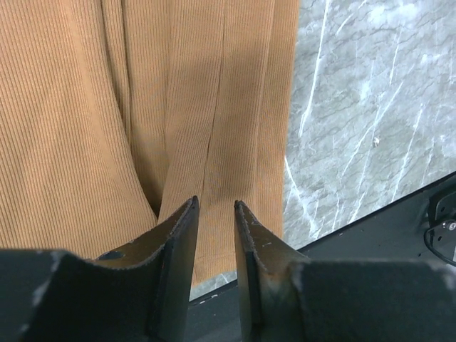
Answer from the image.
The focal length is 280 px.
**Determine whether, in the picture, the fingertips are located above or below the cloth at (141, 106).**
Below

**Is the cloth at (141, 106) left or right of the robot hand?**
Left

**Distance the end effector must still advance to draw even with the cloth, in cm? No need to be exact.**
6 cm

